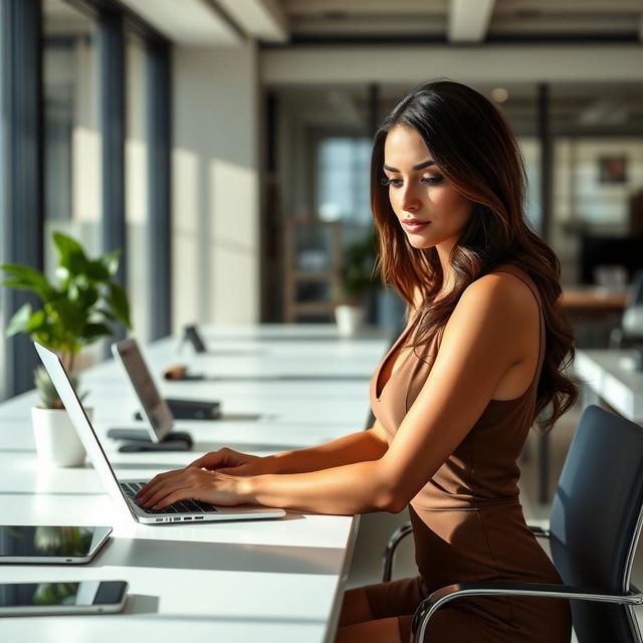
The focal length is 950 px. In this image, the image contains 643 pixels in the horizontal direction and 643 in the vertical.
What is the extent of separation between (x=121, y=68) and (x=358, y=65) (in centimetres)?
226

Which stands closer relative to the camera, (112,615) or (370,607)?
(112,615)

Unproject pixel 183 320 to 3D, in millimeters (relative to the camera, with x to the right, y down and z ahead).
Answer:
(-1080, -4, 7438)

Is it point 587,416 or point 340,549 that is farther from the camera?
point 587,416

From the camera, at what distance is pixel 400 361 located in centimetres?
166

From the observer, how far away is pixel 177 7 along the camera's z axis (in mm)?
5965

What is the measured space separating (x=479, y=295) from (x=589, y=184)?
25.1 ft

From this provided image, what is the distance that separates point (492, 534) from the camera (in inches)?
59.4

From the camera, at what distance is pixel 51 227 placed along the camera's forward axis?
4.92 meters

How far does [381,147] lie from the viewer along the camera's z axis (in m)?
1.79

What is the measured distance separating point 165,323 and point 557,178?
3.78 meters

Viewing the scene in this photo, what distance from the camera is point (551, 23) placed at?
7.38 m

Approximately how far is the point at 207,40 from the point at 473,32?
198 cm

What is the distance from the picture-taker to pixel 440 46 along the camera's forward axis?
7465 mm

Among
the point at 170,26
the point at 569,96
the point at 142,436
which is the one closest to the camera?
the point at 142,436

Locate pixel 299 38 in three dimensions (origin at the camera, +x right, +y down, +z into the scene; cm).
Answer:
(-17, -223, 752)

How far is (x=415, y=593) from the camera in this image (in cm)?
167

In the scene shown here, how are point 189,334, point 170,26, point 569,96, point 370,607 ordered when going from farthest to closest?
point 569,96
point 170,26
point 189,334
point 370,607

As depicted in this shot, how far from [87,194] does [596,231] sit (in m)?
5.07

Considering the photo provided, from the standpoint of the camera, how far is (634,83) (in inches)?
299

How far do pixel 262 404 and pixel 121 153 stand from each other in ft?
11.3

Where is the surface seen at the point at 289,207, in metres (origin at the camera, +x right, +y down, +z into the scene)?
(-0.27, -0.98, 8.15)

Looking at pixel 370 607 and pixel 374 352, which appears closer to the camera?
pixel 370 607
